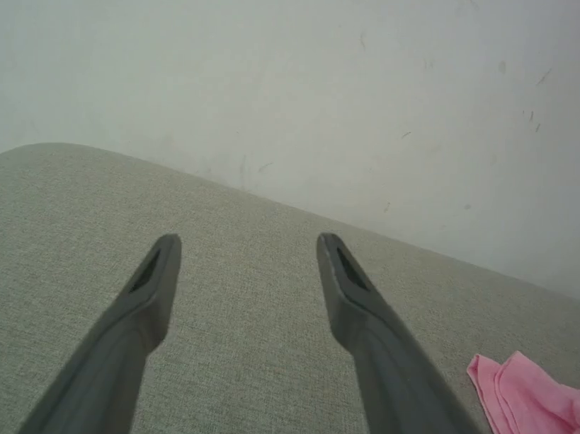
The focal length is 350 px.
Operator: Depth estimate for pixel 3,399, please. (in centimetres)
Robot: 18 cm
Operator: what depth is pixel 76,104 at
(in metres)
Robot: 0.57 m
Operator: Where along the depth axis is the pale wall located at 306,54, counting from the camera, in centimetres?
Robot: 50 cm
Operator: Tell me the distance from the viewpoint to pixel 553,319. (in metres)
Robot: 0.42 m
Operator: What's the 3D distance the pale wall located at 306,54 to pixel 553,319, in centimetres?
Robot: 46 cm
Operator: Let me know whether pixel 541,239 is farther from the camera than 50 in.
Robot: nope
